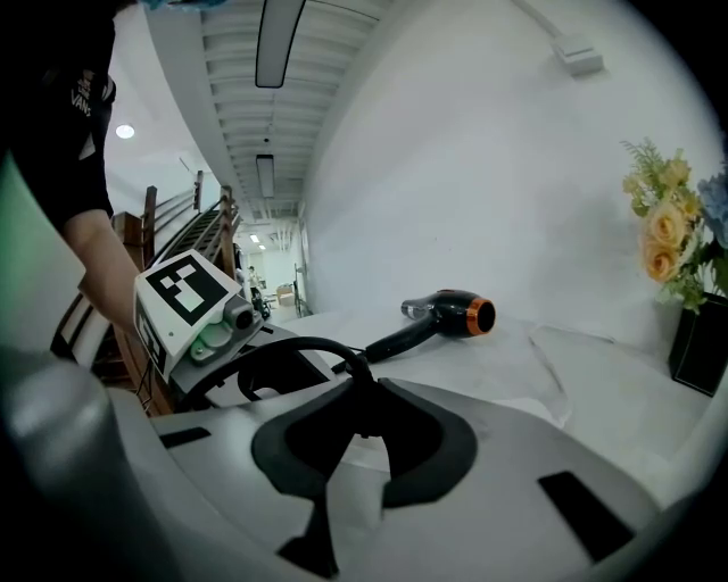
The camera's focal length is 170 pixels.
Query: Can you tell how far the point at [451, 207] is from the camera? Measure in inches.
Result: 18.6 in.
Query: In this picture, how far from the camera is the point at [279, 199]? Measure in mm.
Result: 3199 mm.
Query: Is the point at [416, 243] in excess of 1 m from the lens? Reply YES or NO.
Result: NO.
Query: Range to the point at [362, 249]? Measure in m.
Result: 1.075 m.
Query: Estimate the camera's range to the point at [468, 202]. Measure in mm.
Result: 420 mm.
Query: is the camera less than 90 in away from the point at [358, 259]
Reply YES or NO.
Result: YES.
